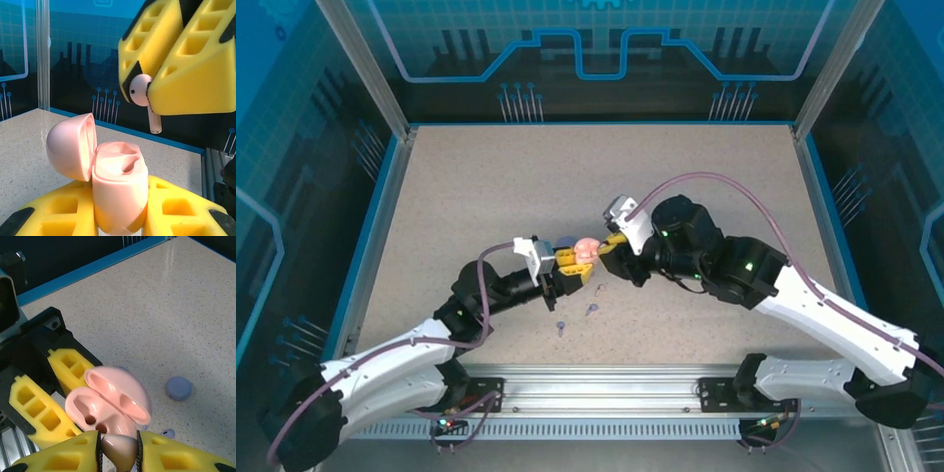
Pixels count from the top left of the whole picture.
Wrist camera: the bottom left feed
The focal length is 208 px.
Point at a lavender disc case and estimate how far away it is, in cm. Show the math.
Location: (178, 387)
Edge pixels: (167, 380), (189, 395)
Size in the image = sqrt((189 - 167)^2 + (395 - 380)^2) = 27 px
True size: about 5.1 cm
Depth = focal length * true size / size in the image = 208 * 5.1 / 27 = 39.3 cm
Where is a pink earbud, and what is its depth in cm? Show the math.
Location: (121, 450)
Edge pixels: (106, 456), (136, 456)
Size in the image = 136 - 106 = 30 px
True size: about 1.2 cm
Depth = focal length * true size / size in the image = 208 * 1.2 / 30 = 8.3 cm
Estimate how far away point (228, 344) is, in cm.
47.1
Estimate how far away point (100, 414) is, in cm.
12.3
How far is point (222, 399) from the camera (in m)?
0.403
